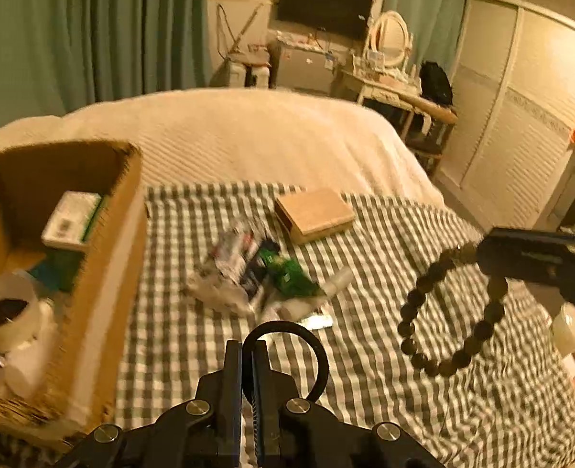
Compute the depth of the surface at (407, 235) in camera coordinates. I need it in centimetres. 46.0
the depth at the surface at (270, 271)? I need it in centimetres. 32.9
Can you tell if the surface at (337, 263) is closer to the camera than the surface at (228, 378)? No.
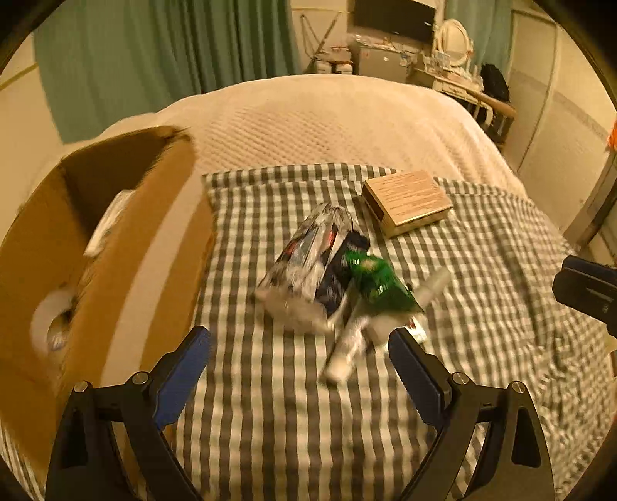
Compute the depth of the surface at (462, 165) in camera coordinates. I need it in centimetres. 33.1
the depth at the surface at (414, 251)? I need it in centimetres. 25.4
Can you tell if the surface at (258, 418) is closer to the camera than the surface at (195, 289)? Yes.
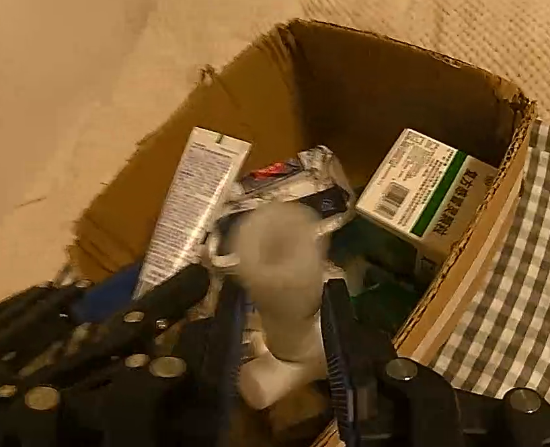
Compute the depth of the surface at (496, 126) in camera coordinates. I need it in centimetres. 23.8
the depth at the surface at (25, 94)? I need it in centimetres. 66.9
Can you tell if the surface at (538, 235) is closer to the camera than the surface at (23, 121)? Yes.
